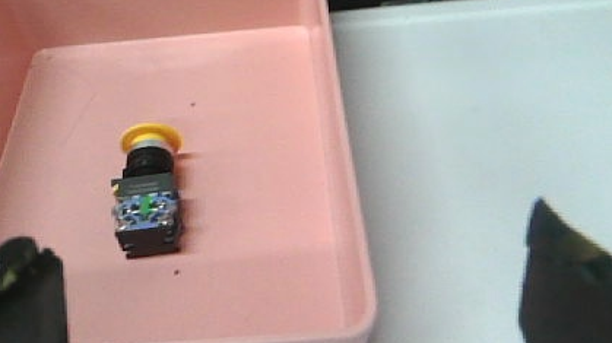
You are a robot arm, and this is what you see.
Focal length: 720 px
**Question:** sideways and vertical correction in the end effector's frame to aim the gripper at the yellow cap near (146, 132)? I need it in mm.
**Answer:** 85 mm left, 116 mm down

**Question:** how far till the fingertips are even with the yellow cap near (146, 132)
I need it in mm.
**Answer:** approx. 318 mm

